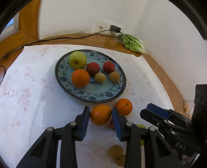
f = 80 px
Looking at this photo, is the orange at (x=100, y=116) or the plate at (x=117, y=95) farther from where the picture was taken? plate
Distance of the surface at (x=152, y=42) from the lens? Measure in inches. Just the number. 18.9
Depth to the surface at (x=163, y=77), please. Measure in inches. Just the number. 15.2
What's the camera depth reading for the surface at (x=140, y=46)? Measure in inches. Just the number. 16.4
What's the range from the camera to the surface at (x=33, y=81)? Measure in inches. Just the number. 5.2
Measure the straight-line distance from the surface at (x=135, y=26) to the orange at (x=100, y=116). Measure in inches. Just the number. 31.9
